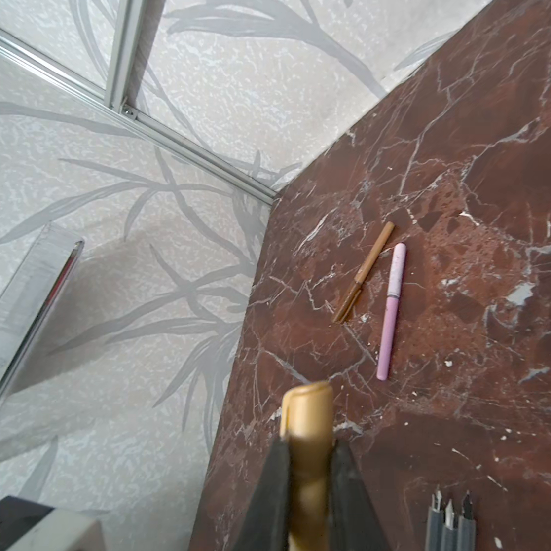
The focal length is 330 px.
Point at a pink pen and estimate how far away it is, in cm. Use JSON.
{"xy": [394, 288], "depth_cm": 36.0}
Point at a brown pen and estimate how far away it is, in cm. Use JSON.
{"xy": [387, 228], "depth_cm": 41.0}
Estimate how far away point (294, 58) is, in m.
0.57
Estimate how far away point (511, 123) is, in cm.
32.3
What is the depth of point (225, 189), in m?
0.84
